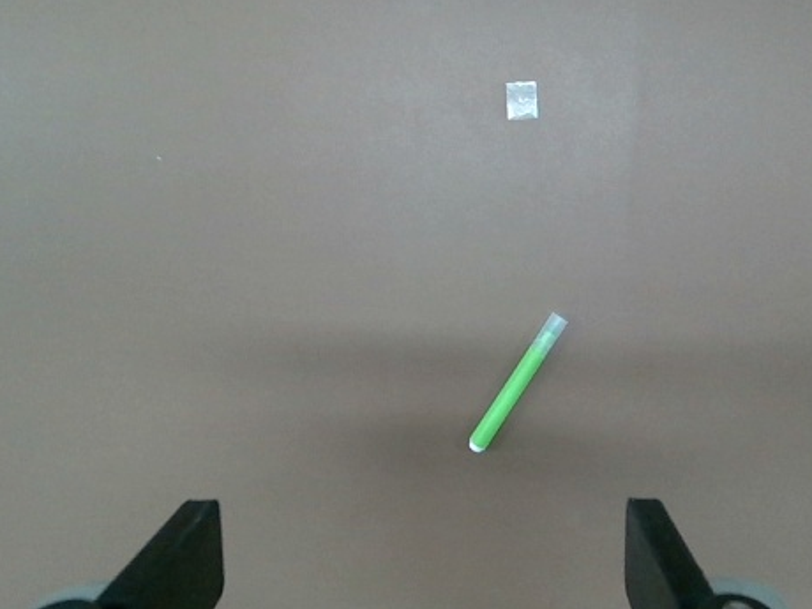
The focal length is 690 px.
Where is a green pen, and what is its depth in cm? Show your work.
Location: (516, 387)
Opposite edges: (473, 449), (560, 318)
Span in pixels = √((560 - 473)² + (449 - 318)²) = 157 px
Actual span ≈ 12.8 cm
Depth = focal length × actual span / span in pixels = 690 × 12.8 / 157 = 56.3 cm
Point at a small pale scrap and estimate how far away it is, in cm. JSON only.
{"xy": [519, 92], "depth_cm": 54.6}
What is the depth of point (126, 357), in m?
0.58
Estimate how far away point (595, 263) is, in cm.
55.5
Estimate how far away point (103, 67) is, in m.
0.56
